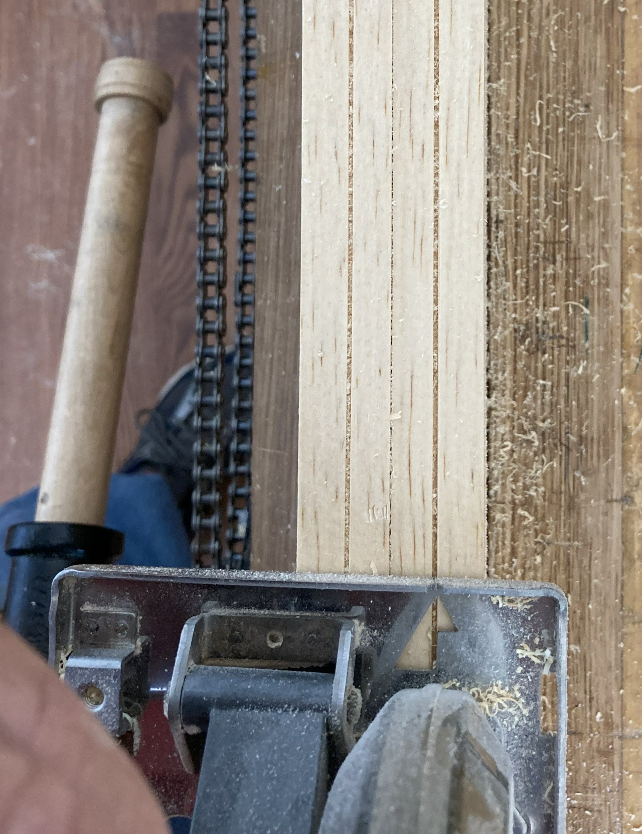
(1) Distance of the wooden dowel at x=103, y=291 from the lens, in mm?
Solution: Roughly 402 mm from the viewpoint.
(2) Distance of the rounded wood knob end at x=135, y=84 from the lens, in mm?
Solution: Roughly 420 mm from the viewpoint.
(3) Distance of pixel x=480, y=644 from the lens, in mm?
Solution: Roughly 312 mm from the viewpoint.
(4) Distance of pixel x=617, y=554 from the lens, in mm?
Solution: Roughly 358 mm from the viewpoint.
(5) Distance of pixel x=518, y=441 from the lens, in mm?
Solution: Roughly 355 mm from the viewpoint.
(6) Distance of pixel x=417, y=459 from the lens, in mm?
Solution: Roughly 326 mm from the viewpoint.
